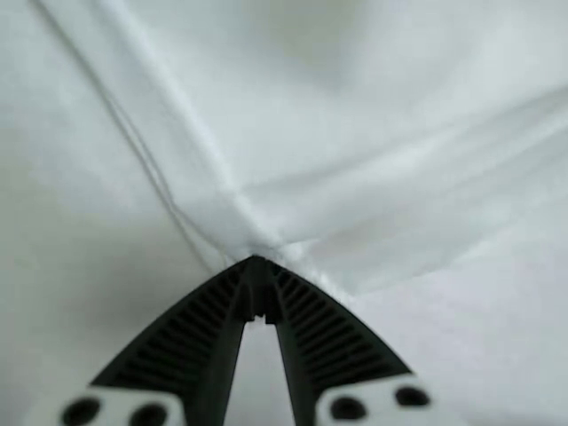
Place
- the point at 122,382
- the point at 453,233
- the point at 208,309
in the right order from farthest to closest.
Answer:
the point at 453,233
the point at 208,309
the point at 122,382

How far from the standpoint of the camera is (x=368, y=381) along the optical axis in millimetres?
84

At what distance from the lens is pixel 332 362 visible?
8.9 cm

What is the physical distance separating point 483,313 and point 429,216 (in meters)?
0.038

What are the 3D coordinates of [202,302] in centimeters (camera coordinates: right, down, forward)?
(-2.2, 2.4, 10.6)

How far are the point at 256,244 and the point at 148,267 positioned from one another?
3.4cm

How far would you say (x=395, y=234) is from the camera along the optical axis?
12.8 cm

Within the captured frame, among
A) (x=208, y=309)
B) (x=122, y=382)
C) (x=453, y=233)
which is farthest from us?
(x=453, y=233)

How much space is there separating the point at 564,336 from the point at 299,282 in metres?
0.093

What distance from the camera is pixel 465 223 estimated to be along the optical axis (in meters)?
0.122

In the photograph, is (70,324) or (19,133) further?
(70,324)

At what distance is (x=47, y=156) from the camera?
0.359 ft

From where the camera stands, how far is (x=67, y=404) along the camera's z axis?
7.2 cm

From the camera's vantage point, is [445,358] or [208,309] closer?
[208,309]

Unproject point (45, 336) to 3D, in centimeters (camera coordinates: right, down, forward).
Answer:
(-7.8, 4.1, 13.1)

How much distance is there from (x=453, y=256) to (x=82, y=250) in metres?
0.113

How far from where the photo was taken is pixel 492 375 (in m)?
0.141

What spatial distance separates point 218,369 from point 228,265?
42mm

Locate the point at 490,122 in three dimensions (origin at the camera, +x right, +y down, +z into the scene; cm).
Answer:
(5.8, -2.5, 11.2)

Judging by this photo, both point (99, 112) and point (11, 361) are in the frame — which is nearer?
point (99, 112)

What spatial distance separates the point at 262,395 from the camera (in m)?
0.143

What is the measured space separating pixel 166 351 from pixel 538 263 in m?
0.110

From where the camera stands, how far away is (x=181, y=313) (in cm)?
10.1
